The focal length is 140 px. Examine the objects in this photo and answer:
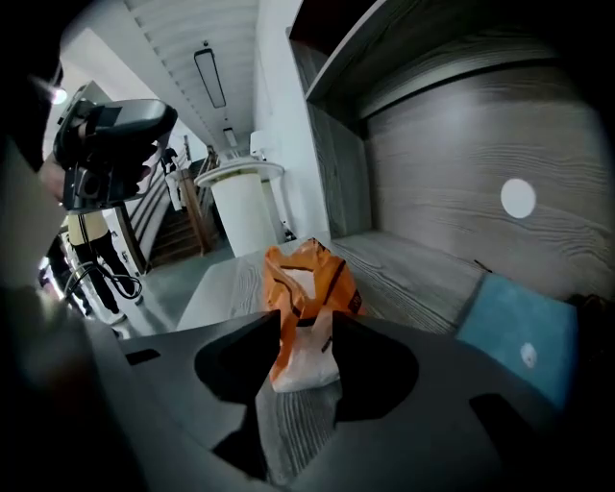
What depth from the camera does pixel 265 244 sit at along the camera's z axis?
0.88 meters

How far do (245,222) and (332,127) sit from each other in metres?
0.66

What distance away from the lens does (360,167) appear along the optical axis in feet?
1.05

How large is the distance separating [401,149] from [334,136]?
0.14 m

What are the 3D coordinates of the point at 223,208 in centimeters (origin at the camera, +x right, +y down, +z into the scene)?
(-46.9, -19.4, 73.6)

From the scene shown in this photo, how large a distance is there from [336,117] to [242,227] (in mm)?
701

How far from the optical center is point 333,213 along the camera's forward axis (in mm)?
336

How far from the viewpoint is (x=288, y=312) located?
0.10m

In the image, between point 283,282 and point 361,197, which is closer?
point 283,282

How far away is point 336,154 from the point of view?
29.5cm

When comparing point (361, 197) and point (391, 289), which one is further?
point (361, 197)

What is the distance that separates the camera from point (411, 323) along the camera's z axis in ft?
0.39

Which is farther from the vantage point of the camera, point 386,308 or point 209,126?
point 209,126

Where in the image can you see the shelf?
(460, 143)

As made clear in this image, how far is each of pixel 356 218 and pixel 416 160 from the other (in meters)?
0.19

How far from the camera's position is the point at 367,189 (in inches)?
13.59

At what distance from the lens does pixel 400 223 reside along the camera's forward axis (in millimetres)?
289

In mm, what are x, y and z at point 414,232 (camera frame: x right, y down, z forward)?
(220, -22, 257)
